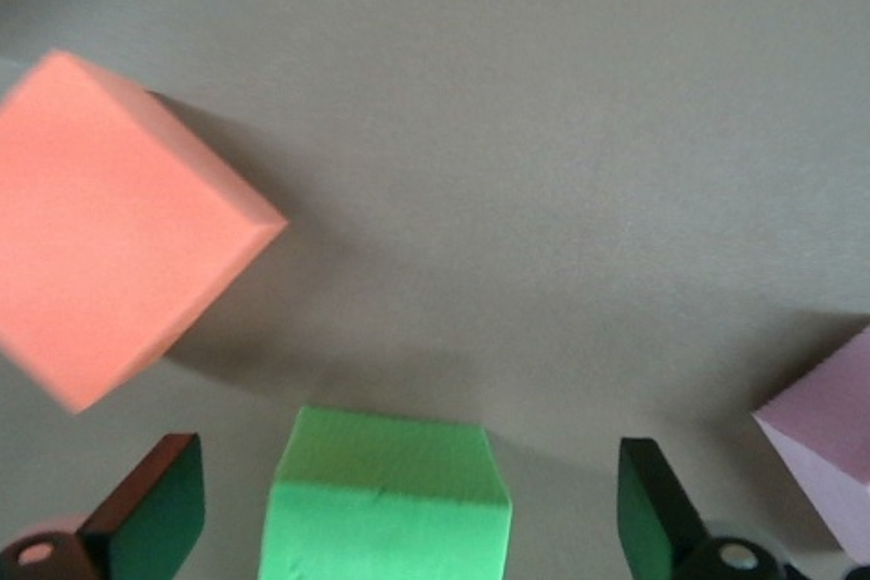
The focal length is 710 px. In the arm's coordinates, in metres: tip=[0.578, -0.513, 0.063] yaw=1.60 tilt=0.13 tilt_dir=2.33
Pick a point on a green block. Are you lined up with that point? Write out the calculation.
Green block: at (385, 531)
Spot straight below the gripper: (404, 401)
Offset right in the image ≈ -0.006 m
Offset up in the image ≈ -0.016 m
Image right, in the arm's axes = (cos(yaw), sin(yaw)) = (cos(1.60), sin(1.60)) = (-0.029, 1.000)
Image up, in the arm's axes = (-sin(yaw), cos(yaw)) = (-1.000, -0.029)
Move = offset right * image right + offset up * image up = -0.006 * (-0.029, 1.000) + (-0.016) * (-1.000, -0.029) = (0.016, -0.006) m
Target = tip + move = (0.578, -0.513) + (0.016, -0.006) = (0.594, -0.519) m
Distance to move = sqrt(0.016^2 + (-0.006)^2) = 0.017 m
Lined up (within 0.02 m)? 0.017 < 0.02, so yes
